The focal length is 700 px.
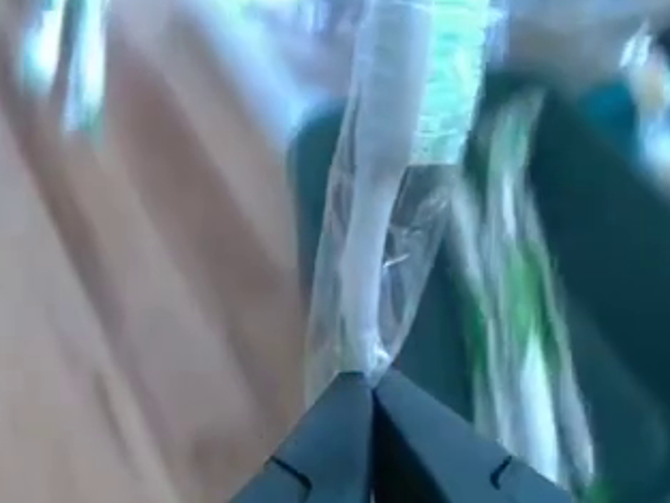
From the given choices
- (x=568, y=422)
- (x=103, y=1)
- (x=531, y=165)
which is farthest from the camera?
(x=103, y=1)

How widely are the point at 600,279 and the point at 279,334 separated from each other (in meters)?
0.15

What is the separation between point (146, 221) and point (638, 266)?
23.2 centimetres

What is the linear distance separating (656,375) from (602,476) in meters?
0.06

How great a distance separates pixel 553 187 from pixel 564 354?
0.283 feet

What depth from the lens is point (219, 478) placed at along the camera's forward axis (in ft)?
0.90

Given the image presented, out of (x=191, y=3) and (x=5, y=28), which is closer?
(x=5, y=28)

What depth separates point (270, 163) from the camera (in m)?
0.38

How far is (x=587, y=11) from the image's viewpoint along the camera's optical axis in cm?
43.2

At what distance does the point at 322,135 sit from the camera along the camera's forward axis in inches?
11.63

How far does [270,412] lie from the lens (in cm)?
29.6

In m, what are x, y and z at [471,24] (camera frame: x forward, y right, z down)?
(0.112, 0.022, -0.036)

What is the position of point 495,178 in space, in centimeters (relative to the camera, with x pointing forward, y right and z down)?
(31.8, 7.2, -3.3)

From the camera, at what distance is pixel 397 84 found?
0.10 m

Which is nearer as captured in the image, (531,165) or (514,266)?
(514,266)

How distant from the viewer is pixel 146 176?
0.36 m

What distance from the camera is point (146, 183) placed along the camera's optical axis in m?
0.35
